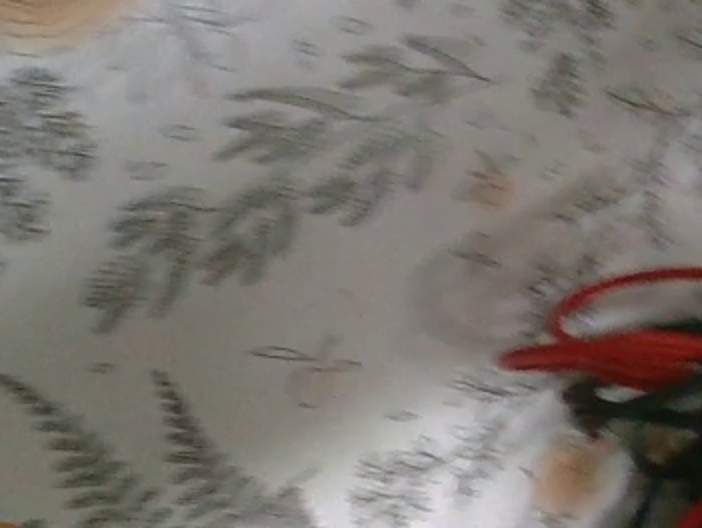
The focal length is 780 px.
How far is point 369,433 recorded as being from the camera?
16.4 centimetres

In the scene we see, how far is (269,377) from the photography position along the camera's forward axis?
0.158 m

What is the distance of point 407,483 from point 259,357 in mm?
42

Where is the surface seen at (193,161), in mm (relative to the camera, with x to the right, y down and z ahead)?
(-32, -21, 160)

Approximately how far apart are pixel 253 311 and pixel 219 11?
2.52 inches

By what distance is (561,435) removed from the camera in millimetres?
179

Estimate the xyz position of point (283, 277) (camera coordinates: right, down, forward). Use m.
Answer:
(-0.014, 0.003, 0.163)

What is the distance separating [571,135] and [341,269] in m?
0.072

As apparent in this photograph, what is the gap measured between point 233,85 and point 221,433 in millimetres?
71

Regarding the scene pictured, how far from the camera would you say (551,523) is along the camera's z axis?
0.175 m

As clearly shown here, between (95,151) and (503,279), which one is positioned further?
(503,279)

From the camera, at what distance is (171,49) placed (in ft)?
0.530

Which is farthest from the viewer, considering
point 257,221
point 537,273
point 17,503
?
point 537,273

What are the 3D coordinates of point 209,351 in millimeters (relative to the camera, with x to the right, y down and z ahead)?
(-28, 17, 155)

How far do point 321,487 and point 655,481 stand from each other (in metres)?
0.085

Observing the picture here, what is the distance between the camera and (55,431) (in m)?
0.143

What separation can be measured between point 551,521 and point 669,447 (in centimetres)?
3.8

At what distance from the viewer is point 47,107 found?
15.1cm

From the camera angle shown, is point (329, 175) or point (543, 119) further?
point (543, 119)

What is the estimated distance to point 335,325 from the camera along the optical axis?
0.165m

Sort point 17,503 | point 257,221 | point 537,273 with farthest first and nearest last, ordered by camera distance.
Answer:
point 537,273, point 257,221, point 17,503

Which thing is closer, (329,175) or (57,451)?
(57,451)

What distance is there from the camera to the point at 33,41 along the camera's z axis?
152 mm
